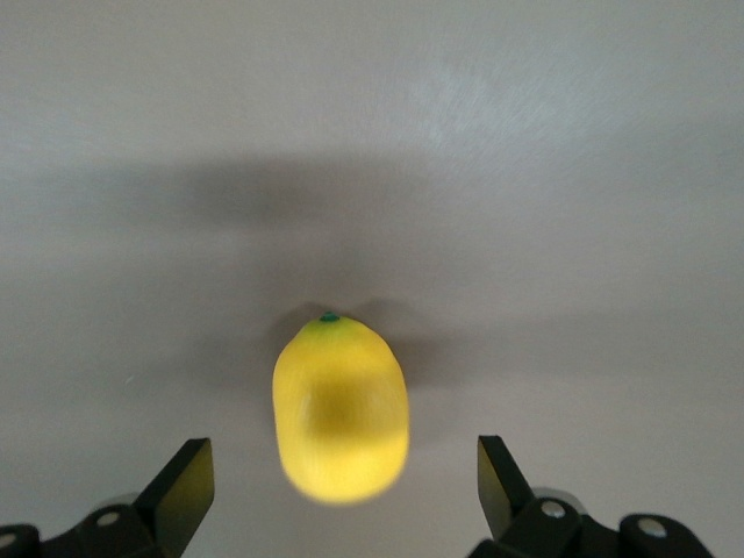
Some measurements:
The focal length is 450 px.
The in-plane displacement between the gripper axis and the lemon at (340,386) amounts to 0.3 cm to the left and 1.3 cm up.
